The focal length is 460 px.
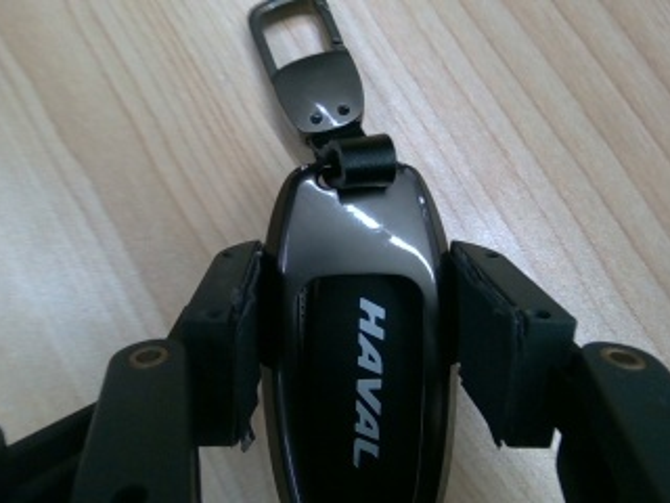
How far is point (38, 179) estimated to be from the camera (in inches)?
4.71

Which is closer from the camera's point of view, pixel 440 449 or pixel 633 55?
pixel 440 449

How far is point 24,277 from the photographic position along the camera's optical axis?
0.12 meters

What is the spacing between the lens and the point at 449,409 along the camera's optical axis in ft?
0.28

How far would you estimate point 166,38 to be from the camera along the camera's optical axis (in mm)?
122

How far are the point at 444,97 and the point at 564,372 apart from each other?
0.08 m

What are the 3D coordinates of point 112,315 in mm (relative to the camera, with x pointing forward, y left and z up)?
(117, 59, -17)

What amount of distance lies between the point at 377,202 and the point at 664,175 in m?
0.09

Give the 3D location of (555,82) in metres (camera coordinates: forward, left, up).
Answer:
(0.121, -0.058, 0.044)

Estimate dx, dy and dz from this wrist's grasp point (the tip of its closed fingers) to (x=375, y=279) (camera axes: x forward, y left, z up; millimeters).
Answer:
(-29, -3, 1)

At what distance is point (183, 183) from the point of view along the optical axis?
0.12 metres

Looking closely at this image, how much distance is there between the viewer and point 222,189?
0.12 metres

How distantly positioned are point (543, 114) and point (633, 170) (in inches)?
1.06

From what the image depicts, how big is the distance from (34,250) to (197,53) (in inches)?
2.71

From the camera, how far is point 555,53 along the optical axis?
0.400 ft

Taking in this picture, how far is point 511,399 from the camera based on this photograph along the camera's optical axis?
0.07 meters

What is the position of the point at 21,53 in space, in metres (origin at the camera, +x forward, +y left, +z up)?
(0.122, 0.087, 0.055)

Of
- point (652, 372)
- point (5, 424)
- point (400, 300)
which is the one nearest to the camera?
point (652, 372)

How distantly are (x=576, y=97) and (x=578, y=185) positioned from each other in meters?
0.02

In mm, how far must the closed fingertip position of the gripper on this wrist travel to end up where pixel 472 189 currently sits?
39

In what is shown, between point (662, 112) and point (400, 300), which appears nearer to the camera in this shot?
point (400, 300)

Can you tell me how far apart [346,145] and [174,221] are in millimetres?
60

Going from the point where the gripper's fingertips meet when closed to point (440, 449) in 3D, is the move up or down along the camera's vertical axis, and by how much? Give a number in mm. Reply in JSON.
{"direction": "down", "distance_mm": 29}

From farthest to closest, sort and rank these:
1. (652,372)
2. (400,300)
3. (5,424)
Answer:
(5,424) > (400,300) > (652,372)

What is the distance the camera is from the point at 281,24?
0.12 metres

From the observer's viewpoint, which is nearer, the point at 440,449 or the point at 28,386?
the point at 440,449

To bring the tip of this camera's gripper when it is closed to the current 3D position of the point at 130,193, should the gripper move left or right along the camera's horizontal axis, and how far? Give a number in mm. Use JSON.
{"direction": "left", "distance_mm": 59}
